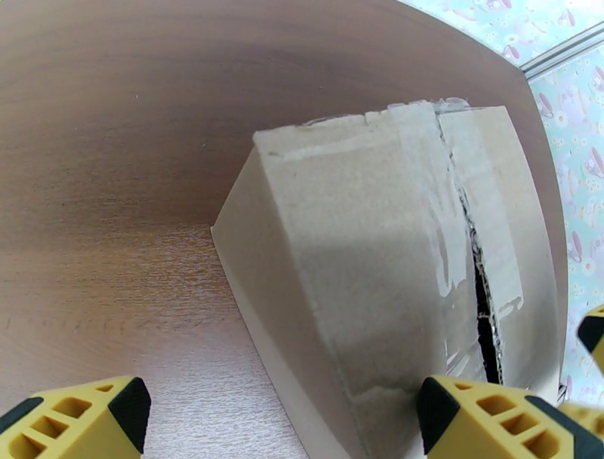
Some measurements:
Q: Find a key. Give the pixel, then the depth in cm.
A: not visible
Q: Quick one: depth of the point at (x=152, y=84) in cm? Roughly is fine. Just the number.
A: 23
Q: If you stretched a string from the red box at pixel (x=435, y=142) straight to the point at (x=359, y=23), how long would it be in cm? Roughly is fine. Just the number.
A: not in this picture
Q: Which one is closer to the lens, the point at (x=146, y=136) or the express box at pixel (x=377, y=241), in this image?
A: express box at pixel (x=377, y=241)
